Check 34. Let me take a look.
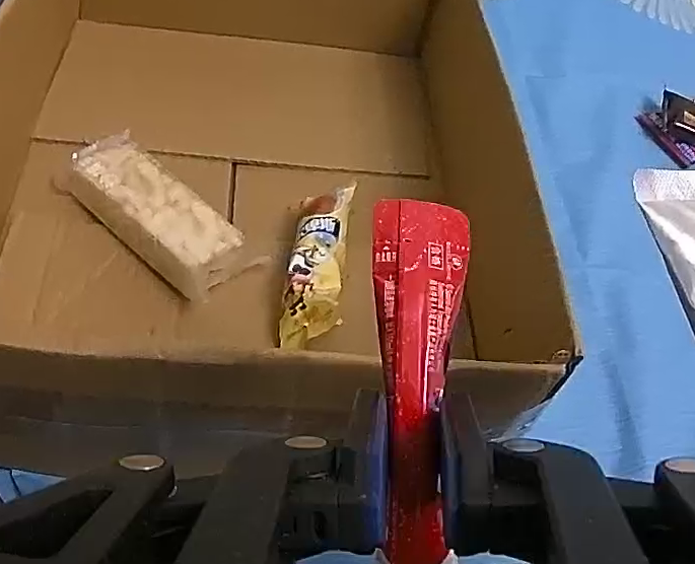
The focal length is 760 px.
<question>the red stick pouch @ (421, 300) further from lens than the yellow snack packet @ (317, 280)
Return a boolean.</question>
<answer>False</answer>
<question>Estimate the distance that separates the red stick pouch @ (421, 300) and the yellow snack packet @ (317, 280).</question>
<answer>0.232 m.</answer>
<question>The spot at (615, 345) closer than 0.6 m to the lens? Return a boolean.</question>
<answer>True</answer>
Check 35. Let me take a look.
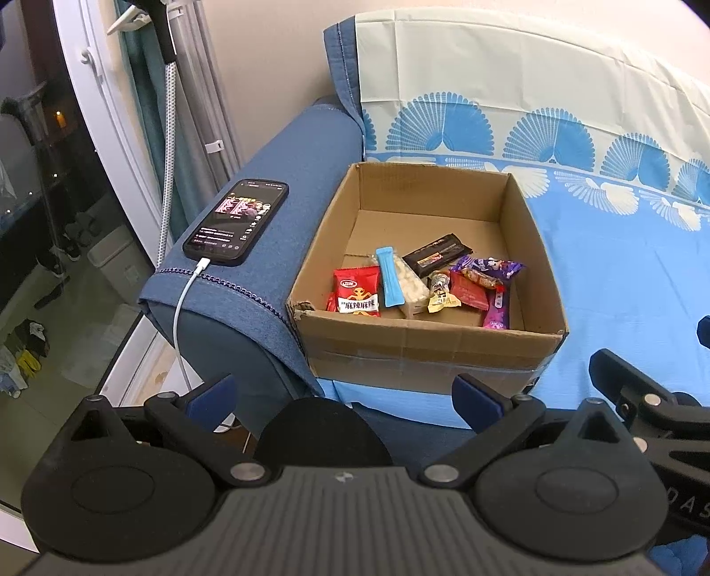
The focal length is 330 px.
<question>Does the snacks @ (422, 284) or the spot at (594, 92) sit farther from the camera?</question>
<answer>The spot at (594, 92).</answer>
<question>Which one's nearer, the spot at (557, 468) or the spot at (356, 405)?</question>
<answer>The spot at (557, 468).</answer>
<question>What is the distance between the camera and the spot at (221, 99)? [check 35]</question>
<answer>0.904 m.</answer>
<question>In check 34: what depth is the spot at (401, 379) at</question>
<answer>0.152 m.</answer>
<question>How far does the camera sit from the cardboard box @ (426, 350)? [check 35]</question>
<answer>0.319 m.</answer>
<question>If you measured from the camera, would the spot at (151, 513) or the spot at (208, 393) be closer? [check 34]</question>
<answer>The spot at (151, 513).</answer>
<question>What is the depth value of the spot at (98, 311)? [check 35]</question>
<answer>1.061 m.</answer>
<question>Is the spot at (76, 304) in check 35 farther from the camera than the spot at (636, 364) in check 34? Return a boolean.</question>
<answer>True</answer>
